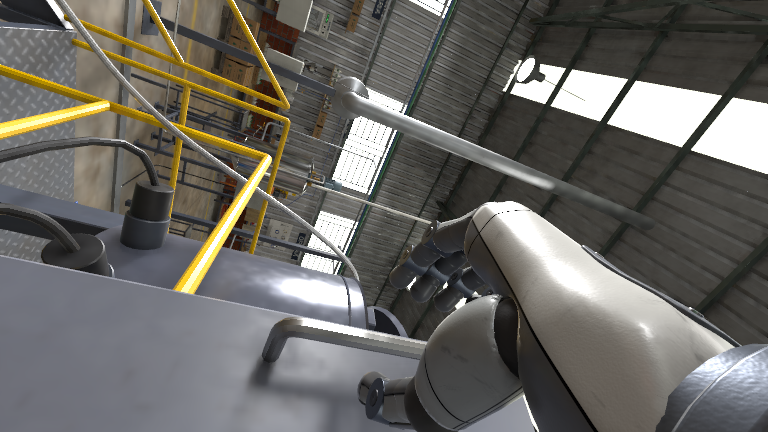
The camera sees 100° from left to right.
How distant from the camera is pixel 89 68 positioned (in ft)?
7.858

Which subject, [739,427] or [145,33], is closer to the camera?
[739,427]

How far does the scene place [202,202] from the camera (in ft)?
21.877

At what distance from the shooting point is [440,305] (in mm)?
207

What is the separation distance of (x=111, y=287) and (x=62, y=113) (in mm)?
820

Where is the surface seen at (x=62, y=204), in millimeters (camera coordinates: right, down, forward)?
(-802, -29, 807)

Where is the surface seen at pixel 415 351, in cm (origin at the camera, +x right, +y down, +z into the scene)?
(2.1, 9.1, 21.7)

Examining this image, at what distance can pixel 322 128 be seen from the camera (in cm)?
770.0

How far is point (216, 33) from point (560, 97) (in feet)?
20.766

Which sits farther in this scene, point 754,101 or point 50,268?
point 754,101

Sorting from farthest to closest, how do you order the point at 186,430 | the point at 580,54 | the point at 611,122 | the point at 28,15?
1. the point at 580,54
2. the point at 611,122
3. the point at 28,15
4. the point at 186,430

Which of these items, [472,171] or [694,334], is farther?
[472,171]

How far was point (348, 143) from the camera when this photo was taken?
8258 mm

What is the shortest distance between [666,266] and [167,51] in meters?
6.797

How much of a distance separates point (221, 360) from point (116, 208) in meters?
4.097

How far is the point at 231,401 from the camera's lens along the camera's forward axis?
0.193 meters

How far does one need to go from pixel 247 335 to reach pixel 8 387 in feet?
0.365

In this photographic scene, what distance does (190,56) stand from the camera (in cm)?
400.2

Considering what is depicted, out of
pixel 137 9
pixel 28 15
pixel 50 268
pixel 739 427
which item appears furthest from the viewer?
pixel 137 9

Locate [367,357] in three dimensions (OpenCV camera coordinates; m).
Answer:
(-0.013, 0.109, 0.249)

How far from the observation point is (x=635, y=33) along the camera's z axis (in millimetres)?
5539

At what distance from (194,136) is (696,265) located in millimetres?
5816

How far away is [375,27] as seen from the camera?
23.414 feet
